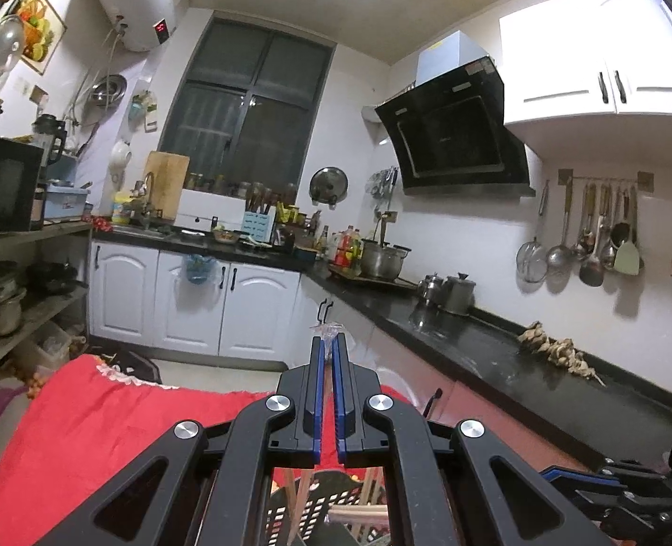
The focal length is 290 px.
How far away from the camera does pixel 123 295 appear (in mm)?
1299

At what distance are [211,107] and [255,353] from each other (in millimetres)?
1882

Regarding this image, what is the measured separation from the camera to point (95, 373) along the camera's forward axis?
0.403 m

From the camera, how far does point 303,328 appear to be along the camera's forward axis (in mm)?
1536

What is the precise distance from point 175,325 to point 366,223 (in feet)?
4.941

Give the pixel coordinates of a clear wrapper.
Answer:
(327, 329)

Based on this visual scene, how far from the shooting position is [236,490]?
4.5 centimetres

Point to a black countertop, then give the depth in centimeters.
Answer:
[490, 350], 71.1 centimeters

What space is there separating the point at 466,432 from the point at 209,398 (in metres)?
0.564

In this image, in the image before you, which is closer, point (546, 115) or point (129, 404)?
point (129, 404)

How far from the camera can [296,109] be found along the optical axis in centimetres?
209.9

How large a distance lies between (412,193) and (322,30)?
1699mm

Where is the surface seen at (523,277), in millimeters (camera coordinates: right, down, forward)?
(740, 15, 982)

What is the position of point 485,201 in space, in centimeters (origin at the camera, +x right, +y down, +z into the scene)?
(70.9, -33.6, 122.2)

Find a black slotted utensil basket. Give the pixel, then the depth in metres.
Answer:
(319,521), 0.232 metres

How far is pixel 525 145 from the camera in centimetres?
95.2

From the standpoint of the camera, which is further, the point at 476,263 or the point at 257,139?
the point at 257,139

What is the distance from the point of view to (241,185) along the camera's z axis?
6.611 ft

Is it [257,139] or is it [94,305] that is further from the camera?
[257,139]

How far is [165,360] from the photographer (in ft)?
4.841
